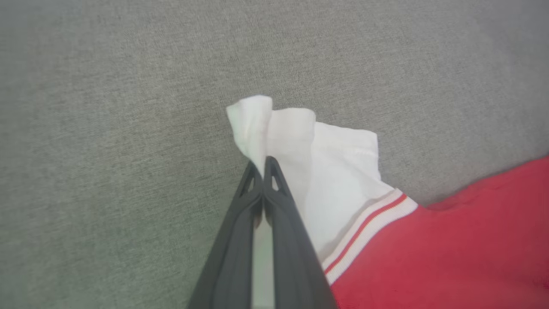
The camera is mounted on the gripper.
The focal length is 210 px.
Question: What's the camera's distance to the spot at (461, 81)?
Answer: That's 201 millimeters.

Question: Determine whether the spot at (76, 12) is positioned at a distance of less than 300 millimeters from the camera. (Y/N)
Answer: Y

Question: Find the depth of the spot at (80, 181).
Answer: 121 millimeters, roughly.

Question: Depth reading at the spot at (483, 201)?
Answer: The depth is 177 millimeters.

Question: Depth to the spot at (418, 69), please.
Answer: 191 millimeters, roughly.

